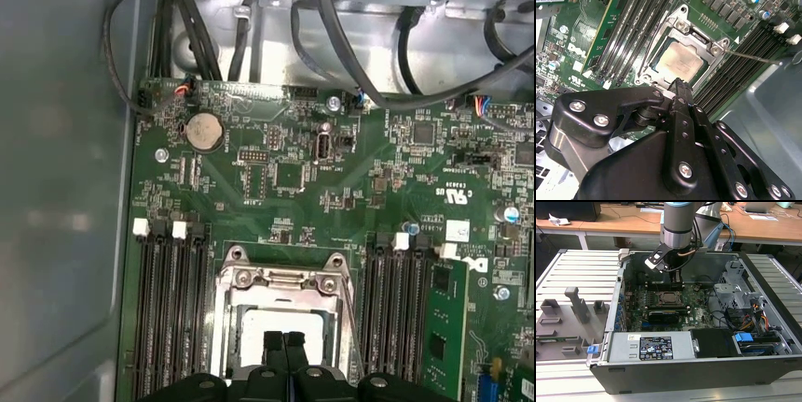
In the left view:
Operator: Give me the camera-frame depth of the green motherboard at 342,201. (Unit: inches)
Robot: 8.1 in
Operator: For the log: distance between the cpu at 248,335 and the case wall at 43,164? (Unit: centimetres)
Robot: 12.9 cm
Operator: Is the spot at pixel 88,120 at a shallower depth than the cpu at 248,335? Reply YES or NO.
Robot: YES
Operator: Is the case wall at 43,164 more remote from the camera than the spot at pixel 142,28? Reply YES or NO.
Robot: NO
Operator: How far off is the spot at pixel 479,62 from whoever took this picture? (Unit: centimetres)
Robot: 22.3 cm
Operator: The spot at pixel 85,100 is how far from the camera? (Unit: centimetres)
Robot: 15.7 cm
